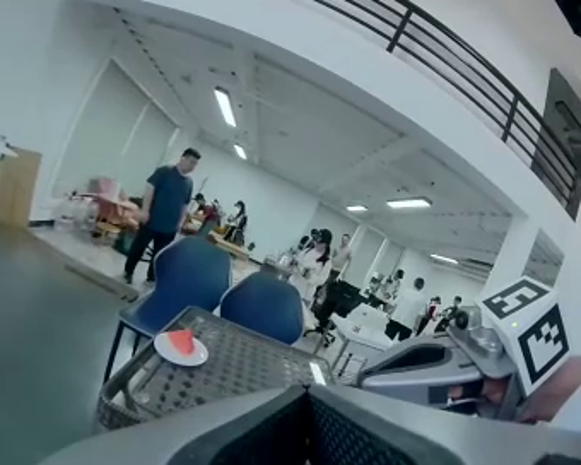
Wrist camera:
How far is the slice near x=181, y=341 to the spot at pixel x=371, y=117?
A: 4.6 metres B: 2.8 metres
-> B: 2.8 metres
Need depth of the slice near x=181, y=341 from the camera.
A: 0.3 metres B: 1.3 metres C: 0.7 metres
-> C: 0.7 metres
the camera and the spot at pixel x=463, y=91 more than 1 metre apart?
A: No B: Yes
-> B: Yes
